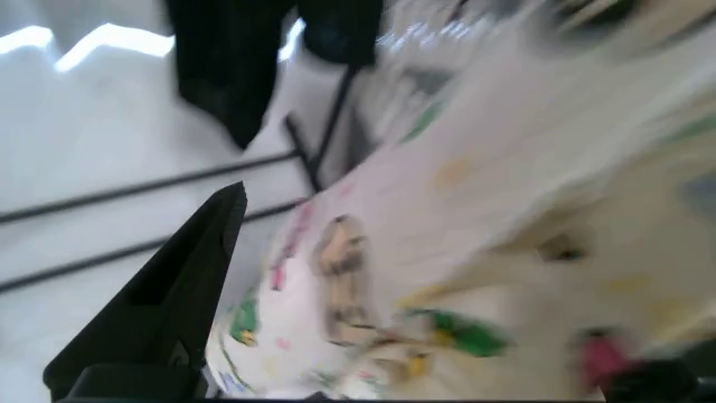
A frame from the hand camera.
Estimate the distance between the camera and the spot at pixel <94, 303>. (in mm) No need to be exact.
694
What is the distance between the camera and the spot at pixel <112, 33>? (in mm) No need to be exact.
952
Tell me how far into the scene the spot at pixel <46, 122> sits, measured from the camera. (in mm) No need to be exact.
823
I'm trying to tell which is farther from the camera, the spot at pixel <135, 20> or the spot at pixel <379, 84>.
spot at pixel <135, 20>
Depth to the spot at pixel <99, 152>, please. (in mm) No need to be exact.
831
